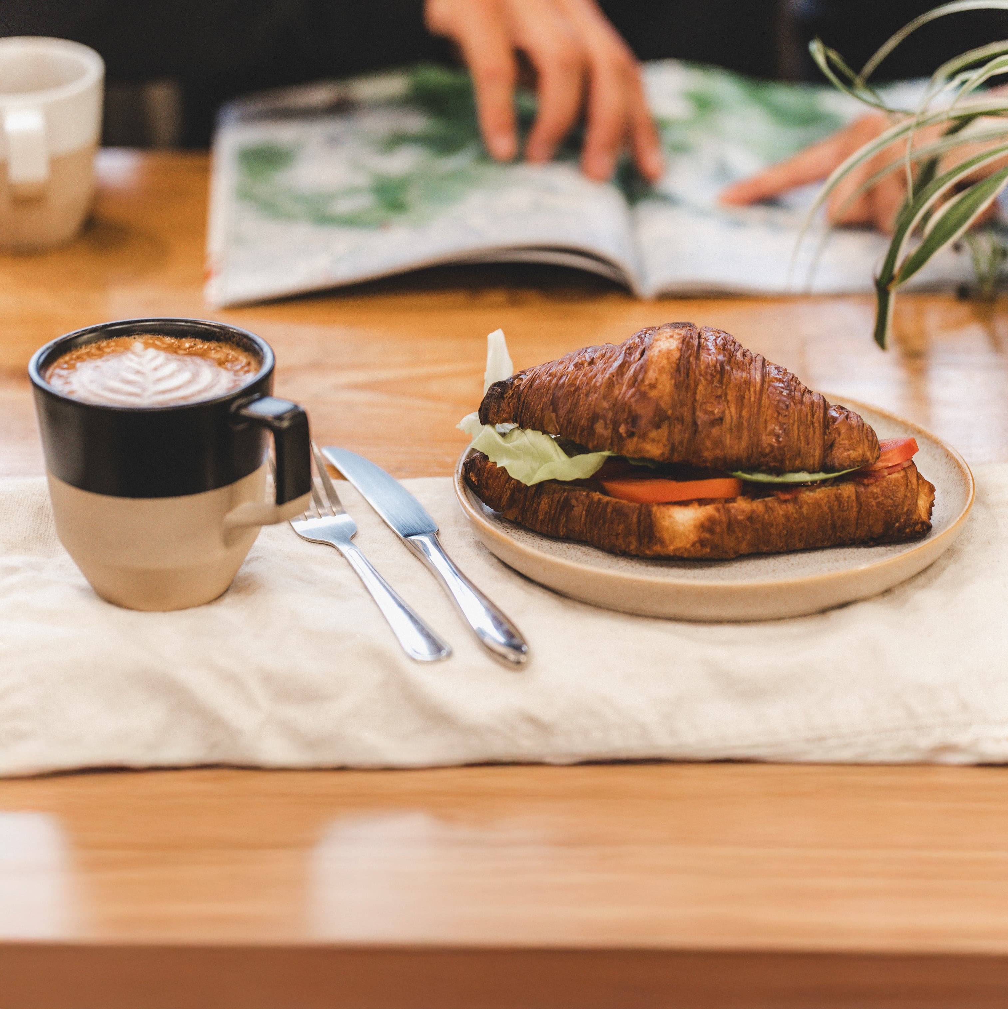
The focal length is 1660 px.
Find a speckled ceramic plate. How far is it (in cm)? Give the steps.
Location: (741, 573)
Edge pixels: (503, 561), (959, 529)
Apparent span = sqrt((959 - 503)^2 + (561 - 529)^2) = 457 px
Physical span ≈ 16.9 cm
Depth = focal length * physical span / apparent span = 1660 * 16.9 / 457 = 61.4 cm
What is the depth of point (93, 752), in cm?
57.1
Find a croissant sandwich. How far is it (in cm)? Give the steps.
Location: (685, 451)
Edge pixels: (464, 423), (931, 488)
Apparent span = sqrt((931 - 464)^2 + (488 - 423)^2) = 472 px
Physical span ≈ 17.7 cm
Depth = focal length * physical span / apparent span = 1660 * 17.7 / 472 = 62.2 cm
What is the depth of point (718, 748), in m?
0.577
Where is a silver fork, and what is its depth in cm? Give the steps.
Location: (380, 591)
Edge pixels: (271, 460), (433, 660)
Apparent span = sqrt((433 - 271)^2 + (660 - 460)^2) = 257 px
Physical span ≈ 10.0 cm
Depth = focal length * physical span / apparent span = 1660 * 10.0 / 257 = 64.6 cm
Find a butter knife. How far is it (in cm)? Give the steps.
Location: (431, 551)
Edge pixels: (332, 446), (523, 662)
Apparent span = sqrt((523 - 332)^2 + (662 - 446)^2) = 288 px
Physical span ≈ 11.4 cm
Depth = focal length * physical span / apparent span = 1660 * 11.4 / 288 = 65.7 cm
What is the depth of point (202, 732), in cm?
57.8
